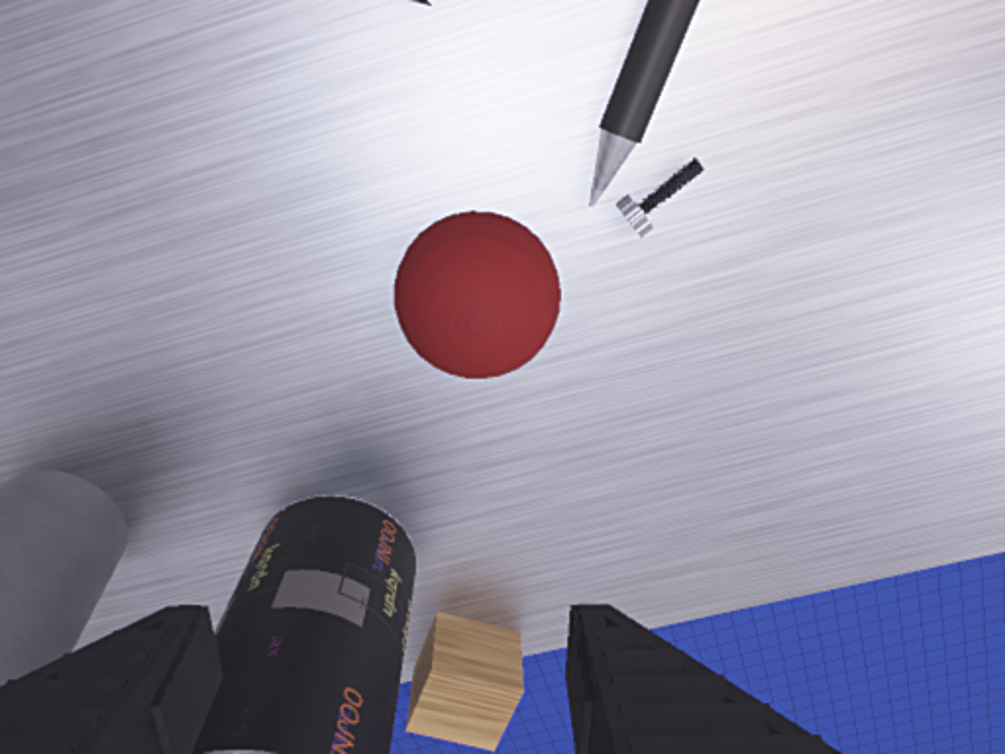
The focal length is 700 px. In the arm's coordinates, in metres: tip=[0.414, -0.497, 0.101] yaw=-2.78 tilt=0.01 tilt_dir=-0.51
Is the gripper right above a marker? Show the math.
Marker: at (640, 85)
Where the gripper would land: (439, 360)
Gap right in the image ~ 0.060 m
Gap up in the image ~ 0.076 m
Image right, in the arm's axes = (cos(yaw), sin(yaw)) = (cos(-2.78), sin(-2.78)) = (-0.935, -0.354)
Image up, in the arm's axes = (-sin(yaw), cos(yaw)) = (0.354, -0.935)
Move = gap right * image right + gap up * image up = 0.060 * (-0.935, -0.354) + 0.076 * (0.354, -0.935) = (-0.029, -0.092) m
New position = tip + move = (0.414, -0.497) + (-0.029, -0.092) = (0.385, -0.589) m
Length of the move = sqrt((-0.029)**2 + (-0.092)**2) = 0.096 m
Lined up (within 0.02 m)? 0.096 >= 0.02, so no
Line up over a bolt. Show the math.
Bolt: at (658, 197)
Where the gripper would land: (439, 360)
Gap right in the image ~ 0.069 m
Gap up in the image ~ 0.042 m
Image right, in the arm's axes = (cos(yaw), sin(yaw)) = (cos(-2.78), sin(-2.78)) = (-0.935, -0.354)
Image up, in the arm's axes = (-sin(yaw), cos(yaw)) = (0.354, -0.935)
Move = gap right * image right + gap up * image up = 0.069 * (-0.935, -0.354) + 0.042 * (0.354, -0.935) = (-0.050, -0.064) m
New position = tip + move = (0.414, -0.497) + (-0.050, -0.064) = (0.364, -0.561) m
Length of the move = sqrt((-0.050)**2 + (-0.064)**2) = 0.081 m
Lined up before the move (within 0.02 m)? 0.081 >= 0.02, so no
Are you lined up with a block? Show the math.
Block: at (466, 682)
Where the gripper would land: (439, 360)
Gap right in the image ~ 0.007 m
Gap up in the image ~ -0.149 m
Image right, in the arm's axes = (cos(yaw), sin(yaw)) = (cos(-2.78), sin(-2.78)) = (-0.935, -0.354)
Image up, in the arm's axes = (-sin(yaw), cos(yaw)) = (0.354, -0.935)
Move = gap right * image right + gap up * image up = 0.007 * (-0.935, -0.354) + (-0.149) * (0.354, -0.935) = (-0.059, 0.137) m
New position = tip + move = (0.414, -0.497) + (-0.059, 0.137) = (0.355, -0.360) m
Length of the move = sqrt((-0.059)**2 + 0.137**2) = 0.149 m
Lined up (within 0.02 m)? 0.149 >= 0.02, so no
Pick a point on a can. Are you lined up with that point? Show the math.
Can: at (315, 635)
Where the gripper would land: (439, 360)
Gap right in the image ~ -0.037 m
Gap up in the image ~ -0.079 m
Image right, in the arm's axes = (cos(yaw), sin(yaw)) = (cos(-2.78), sin(-2.78)) = (-0.935, -0.354)
Image up, in the arm's axes = (-sin(yaw), cos(yaw)) = (0.354, -0.935)
Move = gap right * image right + gap up * image up = -0.037 * (-0.935, -0.354) + (-0.079) * (0.354, -0.935) = (0.007, 0.087) m
New position = tip + move = (0.414, -0.497) + (0.007, 0.087) = (0.421, -0.410) m
Length of the move = sqrt(0.007**2 + 0.087**2) = 0.087 m
Lined up (within 0.02 m)? 0.087 >= 0.02, so no
